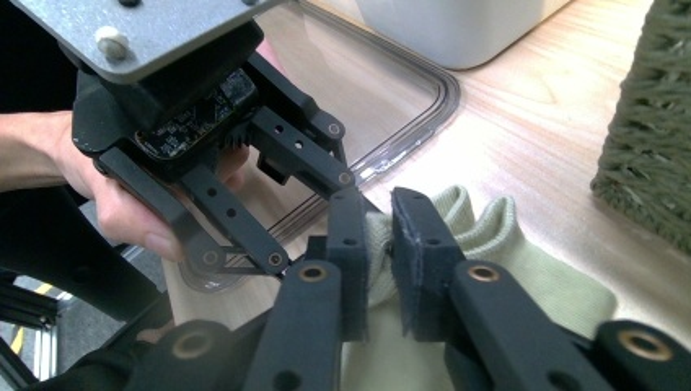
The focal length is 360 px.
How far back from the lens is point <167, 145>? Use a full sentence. The distance between the lens and point <167, 145> is 12.7 centimetres.
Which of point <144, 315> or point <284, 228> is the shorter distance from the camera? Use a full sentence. Between point <144, 315> and point <284, 228>, the lens is nearest to point <284, 228>.
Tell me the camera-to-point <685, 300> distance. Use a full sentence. Along the camera's viewing axis, point <685, 300> is 12.1 centimetres out.
